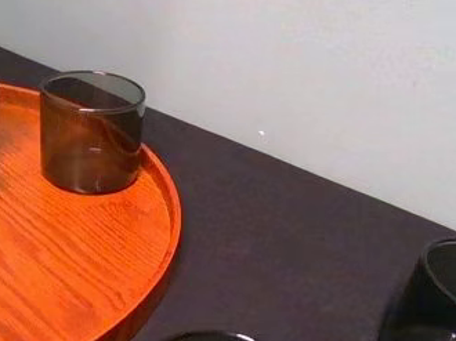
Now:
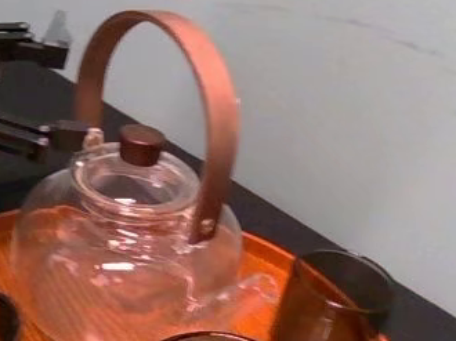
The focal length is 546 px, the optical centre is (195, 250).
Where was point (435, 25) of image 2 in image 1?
out of view
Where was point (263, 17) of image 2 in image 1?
out of view
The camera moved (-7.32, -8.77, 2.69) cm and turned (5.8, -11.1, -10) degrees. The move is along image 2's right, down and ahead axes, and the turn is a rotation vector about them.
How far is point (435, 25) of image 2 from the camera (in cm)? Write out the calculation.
In image 1: out of view, so can't triangulate
Depth: about 41.0 cm
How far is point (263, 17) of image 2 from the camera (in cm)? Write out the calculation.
In image 1: out of view, so can't triangulate
Depth: about 52.4 cm
